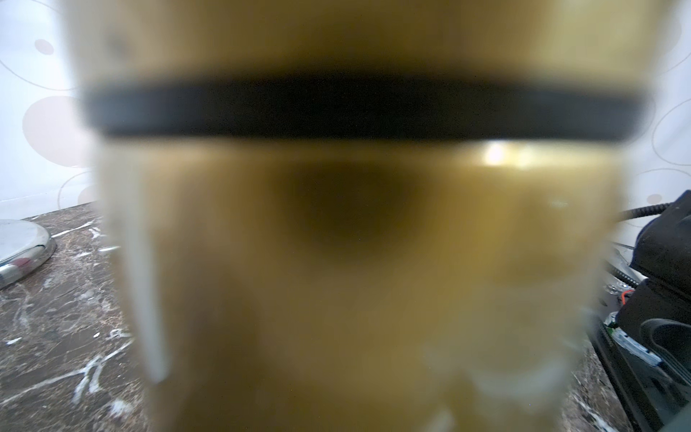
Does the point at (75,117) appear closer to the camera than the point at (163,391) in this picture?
nope

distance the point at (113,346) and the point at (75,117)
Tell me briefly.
Around 0.413 m, point to point.

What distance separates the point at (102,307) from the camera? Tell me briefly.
Around 0.225 m.

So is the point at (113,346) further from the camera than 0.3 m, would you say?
nope

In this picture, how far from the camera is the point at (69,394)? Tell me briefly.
Depth: 0.166 m.

